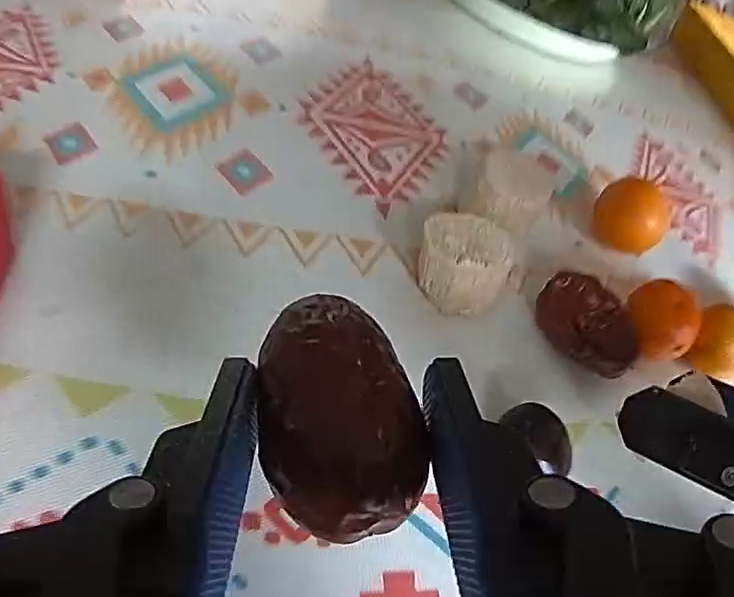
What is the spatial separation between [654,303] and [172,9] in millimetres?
274

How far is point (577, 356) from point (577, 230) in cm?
8.1

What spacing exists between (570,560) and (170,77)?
0.26 metres

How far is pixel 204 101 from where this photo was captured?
25.1cm

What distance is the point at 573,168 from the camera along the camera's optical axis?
0.996 feet

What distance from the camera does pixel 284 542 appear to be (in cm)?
16.0

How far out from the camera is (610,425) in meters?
0.21

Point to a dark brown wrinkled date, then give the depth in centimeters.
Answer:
[342, 427], 10.5 centimeters

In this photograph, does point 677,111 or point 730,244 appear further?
point 677,111

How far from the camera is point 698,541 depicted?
7.4 centimetres

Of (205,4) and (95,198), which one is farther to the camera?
(205,4)

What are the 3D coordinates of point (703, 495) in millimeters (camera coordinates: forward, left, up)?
(206, -130, -80)

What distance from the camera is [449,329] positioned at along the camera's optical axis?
0.719 ft

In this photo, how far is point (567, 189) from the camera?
291mm

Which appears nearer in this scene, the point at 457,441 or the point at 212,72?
the point at 457,441

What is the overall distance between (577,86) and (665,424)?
0.914 ft

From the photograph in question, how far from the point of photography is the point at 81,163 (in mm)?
212

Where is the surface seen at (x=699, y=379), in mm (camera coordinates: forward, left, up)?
(172, -104, -28)
